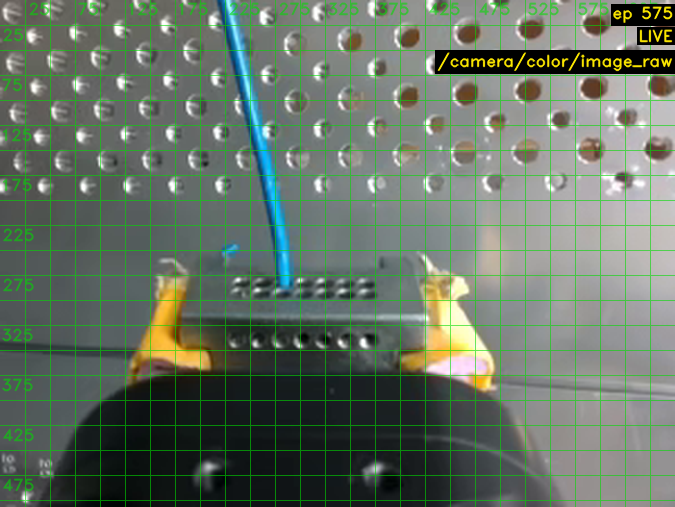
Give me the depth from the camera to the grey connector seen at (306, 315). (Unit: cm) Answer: 11.7 centimeters.
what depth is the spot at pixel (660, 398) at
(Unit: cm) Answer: 24.7 centimeters.
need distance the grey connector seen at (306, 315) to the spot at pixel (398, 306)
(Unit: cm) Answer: 1.7 centimeters.
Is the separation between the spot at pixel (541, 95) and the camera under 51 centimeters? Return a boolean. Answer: True
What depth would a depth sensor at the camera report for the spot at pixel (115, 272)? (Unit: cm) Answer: 27.9 centimeters.
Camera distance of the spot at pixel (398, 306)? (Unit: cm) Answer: 12.0 centimeters.
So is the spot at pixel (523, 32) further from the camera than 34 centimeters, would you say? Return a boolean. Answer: False
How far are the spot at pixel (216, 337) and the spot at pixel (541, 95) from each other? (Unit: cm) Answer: 17.1 centimeters.
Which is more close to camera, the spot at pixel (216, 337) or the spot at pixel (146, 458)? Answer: The spot at pixel (146, 458).
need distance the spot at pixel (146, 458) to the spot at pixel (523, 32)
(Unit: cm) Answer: 21.4 centimeters.
